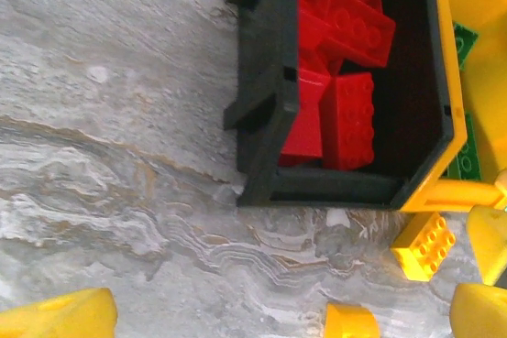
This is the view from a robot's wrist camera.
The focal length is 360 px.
1. in gripper-cam coordinates, is the black bin at (262, 106) an up move or a down move? Answer in a sentence.
Go up.
2. Give me the depth of the black bin at (262, 106). Answer in a sentence.
I'd say 18 cm.
3. distance left right from fingers to the black bin at (262, 106)? Tell me briefly.
1 cm left, roughly.
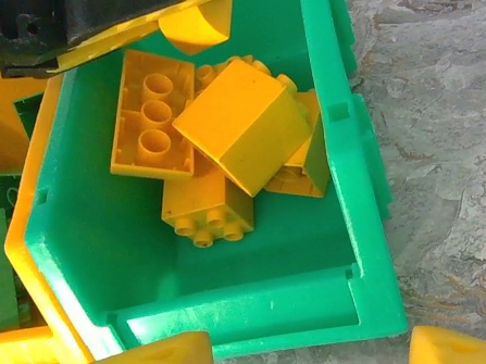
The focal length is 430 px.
4. in gripper-cam coordinates, is the yellow bricks an up move or a down move? Answer in a sentence.
Go up.
5. Give me the depth of the yellow bricks. Answer in a sentence.
I'd say 16 cm.
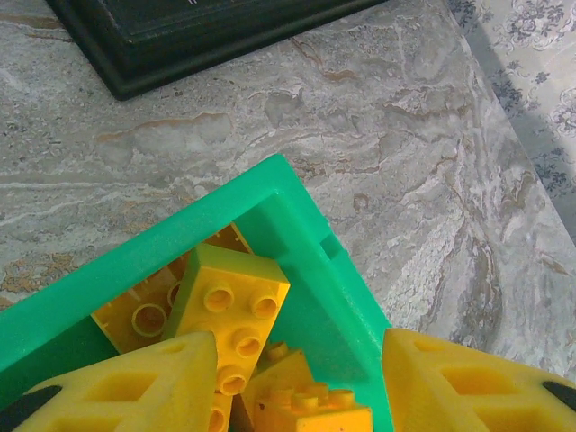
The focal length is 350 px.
6. in gripper-cam coordinates, is the green bin at (297, 216) an up move or a down move? Answer in a sentence.
Go up.
7. Give me the depth of the green bin at (297, 216). Answer in a sentence.
I'd say 11 cm.
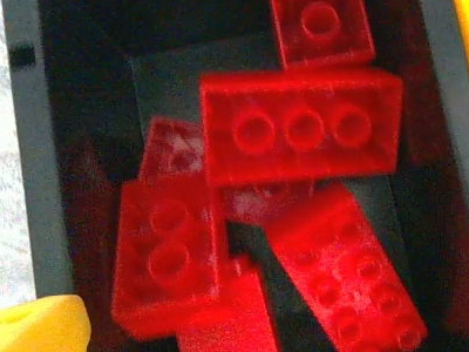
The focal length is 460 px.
8. in gripper-cam coordinates, is the black container at (20, 99) an up move or a down move? Answer in a sentence.
Go up.
9. Give me the depth of the black container at (20, 99). Answer in a sentence.
I'd say 12 cm.
